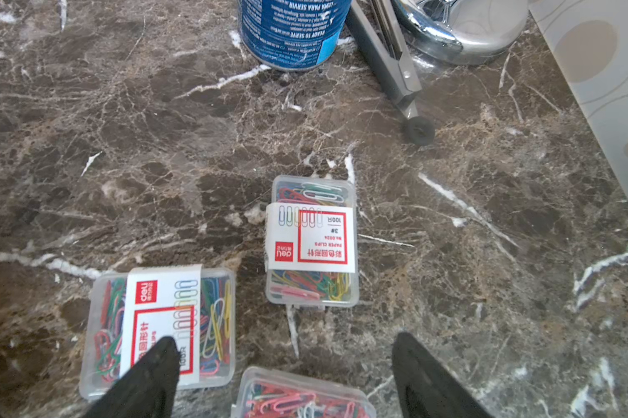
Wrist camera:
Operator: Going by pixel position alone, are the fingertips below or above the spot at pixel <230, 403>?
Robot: above
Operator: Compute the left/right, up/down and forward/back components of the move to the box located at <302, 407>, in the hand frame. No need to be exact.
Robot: 1 centimetre to the right / 6 centimetres down / 2 centimetres forward
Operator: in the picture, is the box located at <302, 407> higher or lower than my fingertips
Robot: lower
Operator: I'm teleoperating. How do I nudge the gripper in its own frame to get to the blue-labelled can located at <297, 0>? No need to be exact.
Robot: 1 centimetre to the right / 11 centimetres up / 14 centimetres forward
